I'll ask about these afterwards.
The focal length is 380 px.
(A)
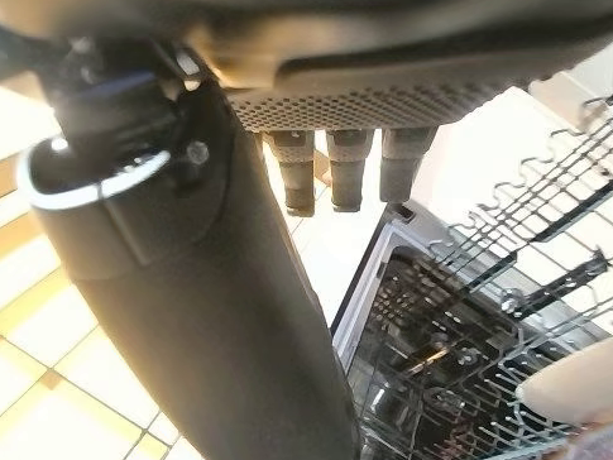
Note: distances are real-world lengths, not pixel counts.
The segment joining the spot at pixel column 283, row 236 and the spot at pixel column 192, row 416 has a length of 3.6 cm.
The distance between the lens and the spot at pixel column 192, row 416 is 6.6 cm.
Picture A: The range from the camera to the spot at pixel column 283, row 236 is 6.8 cm.
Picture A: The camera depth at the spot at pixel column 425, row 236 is 60.2 cm.
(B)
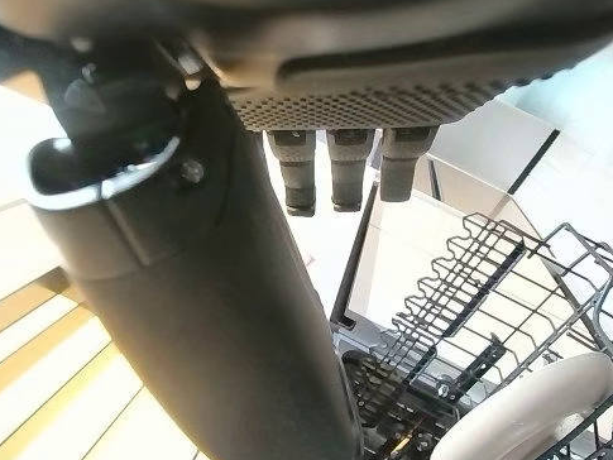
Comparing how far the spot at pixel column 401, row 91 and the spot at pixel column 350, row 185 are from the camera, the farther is the spot at pixel column 350, row 185.
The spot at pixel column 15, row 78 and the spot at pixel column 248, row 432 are 6.5 cm apart.
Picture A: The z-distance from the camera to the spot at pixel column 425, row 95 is 6.5 cm.
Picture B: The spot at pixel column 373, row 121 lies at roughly 8.7 cm from the camera.
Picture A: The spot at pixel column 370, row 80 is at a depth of 6.1 cm.
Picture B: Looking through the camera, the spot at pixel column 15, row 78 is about 5.2 cm away.
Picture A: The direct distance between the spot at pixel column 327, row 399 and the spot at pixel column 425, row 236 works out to 56.0 cm.
